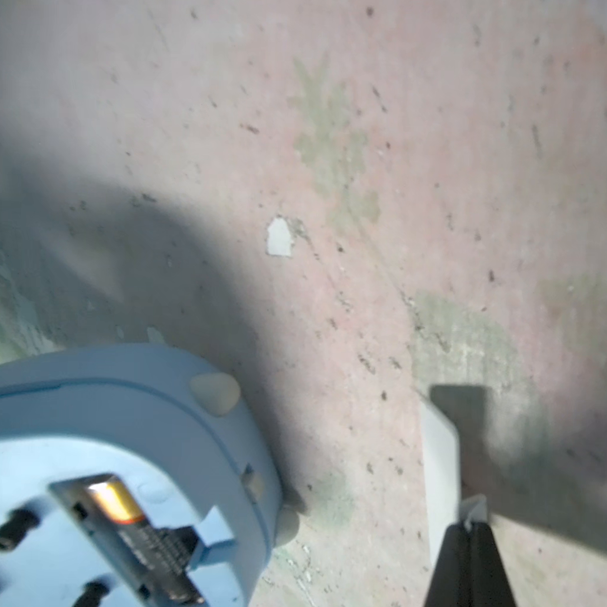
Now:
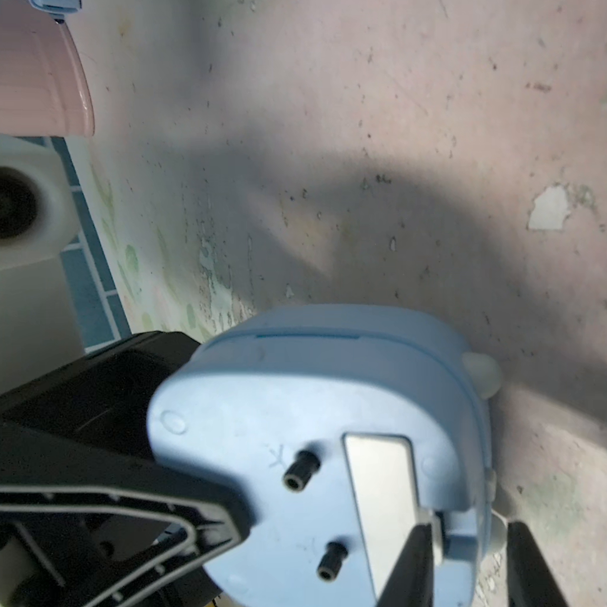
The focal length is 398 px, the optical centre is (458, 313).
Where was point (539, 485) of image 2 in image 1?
[321, 482]
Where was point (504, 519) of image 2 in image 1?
[301, 515]
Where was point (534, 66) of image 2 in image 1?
[243, 109]
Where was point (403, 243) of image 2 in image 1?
[179, 262]
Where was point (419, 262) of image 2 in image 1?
[195, 280]
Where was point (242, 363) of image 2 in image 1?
moved
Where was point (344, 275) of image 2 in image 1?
[136, 291]
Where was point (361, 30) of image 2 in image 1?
[100, 48]
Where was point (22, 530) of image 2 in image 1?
out of view
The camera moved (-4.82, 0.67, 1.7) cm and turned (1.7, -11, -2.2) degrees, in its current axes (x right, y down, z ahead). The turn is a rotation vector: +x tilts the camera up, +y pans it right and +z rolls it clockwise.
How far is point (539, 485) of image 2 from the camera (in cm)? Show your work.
Match in image 1: (321, 482)
Lens distortion: small, but non-square pixels can throw off triangulation
Estimated depth ~ 12.6 cm
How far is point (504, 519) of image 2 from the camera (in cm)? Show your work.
Match in image 1: (301, 515)
Lens distortion: small, but non-square pixels can throw off triangulation
Estimated depth ~ 14.2 cm
